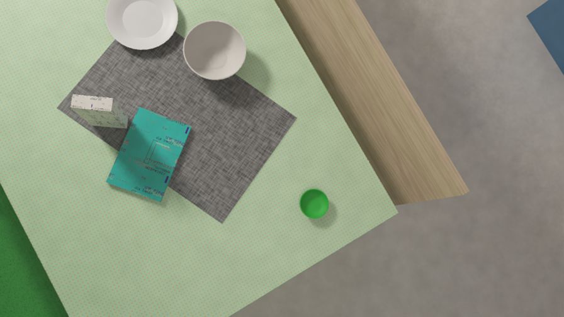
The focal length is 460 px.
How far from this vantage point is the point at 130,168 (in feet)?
4.00

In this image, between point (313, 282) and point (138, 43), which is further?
point (313, 282)

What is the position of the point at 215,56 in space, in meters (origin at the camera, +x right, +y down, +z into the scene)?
(-0.190, -0.293, 1.307)

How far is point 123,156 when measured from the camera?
4.005ft

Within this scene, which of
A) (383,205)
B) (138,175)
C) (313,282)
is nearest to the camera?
(138,175)

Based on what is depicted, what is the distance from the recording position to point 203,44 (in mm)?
1302

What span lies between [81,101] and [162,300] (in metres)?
0.54

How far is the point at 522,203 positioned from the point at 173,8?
67.54 inches

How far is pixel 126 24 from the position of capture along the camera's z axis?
1288 mm

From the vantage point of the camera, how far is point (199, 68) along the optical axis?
1.29 meters

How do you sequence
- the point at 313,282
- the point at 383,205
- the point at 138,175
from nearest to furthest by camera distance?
the point at 138,175, the point at 383,205, the point at 313,282

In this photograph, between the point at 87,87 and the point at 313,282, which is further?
the point at 313,282

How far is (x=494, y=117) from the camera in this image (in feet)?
6.95

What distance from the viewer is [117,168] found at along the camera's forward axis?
3.982 feet

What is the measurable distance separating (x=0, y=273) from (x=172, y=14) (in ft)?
2.59

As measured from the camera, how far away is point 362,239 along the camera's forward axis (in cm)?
194.6

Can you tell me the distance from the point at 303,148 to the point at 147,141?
1.416ft

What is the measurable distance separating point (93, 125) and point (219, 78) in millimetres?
365

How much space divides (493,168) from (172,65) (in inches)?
60.22

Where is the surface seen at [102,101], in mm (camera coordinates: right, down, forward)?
(-421, -134, 1072)

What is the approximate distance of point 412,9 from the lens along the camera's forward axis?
2153mm

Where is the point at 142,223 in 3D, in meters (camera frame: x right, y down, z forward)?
(-0.371, 0.173, 1.213)
